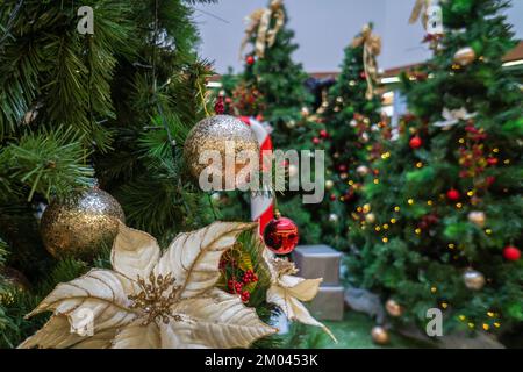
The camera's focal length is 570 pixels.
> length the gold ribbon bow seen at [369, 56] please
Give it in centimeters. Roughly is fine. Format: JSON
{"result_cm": 41}
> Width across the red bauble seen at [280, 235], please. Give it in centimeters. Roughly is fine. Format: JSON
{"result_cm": 6}
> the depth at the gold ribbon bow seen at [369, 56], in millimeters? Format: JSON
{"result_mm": 3231}
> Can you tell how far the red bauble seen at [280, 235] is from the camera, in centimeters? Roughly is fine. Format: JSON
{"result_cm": 98}
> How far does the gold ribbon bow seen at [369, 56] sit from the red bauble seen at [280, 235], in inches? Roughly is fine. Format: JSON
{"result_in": 97}
